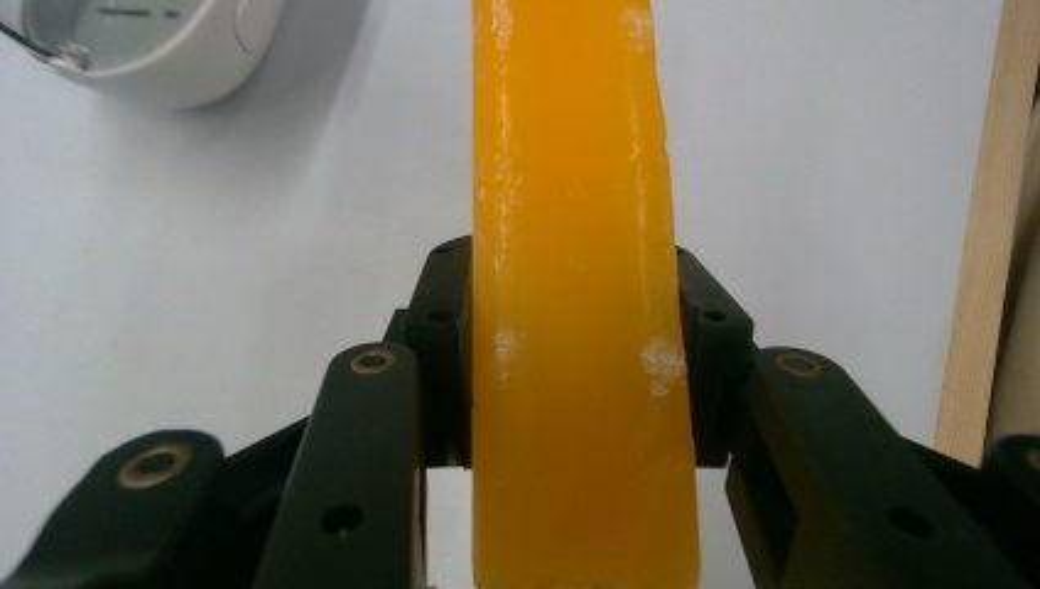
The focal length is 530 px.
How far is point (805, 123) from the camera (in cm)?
20.1
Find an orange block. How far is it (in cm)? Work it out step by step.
Pixel: (572, 283)
Endpoints: (472, 294), (678, 294)
Span in pixels = 678 − 472 = 206 px
Real span ≈ 3.3 cm
Distance = focal length × real span / span in pixels = 530 × 3.3 / 206 = 8.5 cm
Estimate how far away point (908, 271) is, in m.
0.190
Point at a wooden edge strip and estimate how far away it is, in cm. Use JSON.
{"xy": [994, 222], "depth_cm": 19.4}
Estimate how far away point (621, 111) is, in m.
0.093
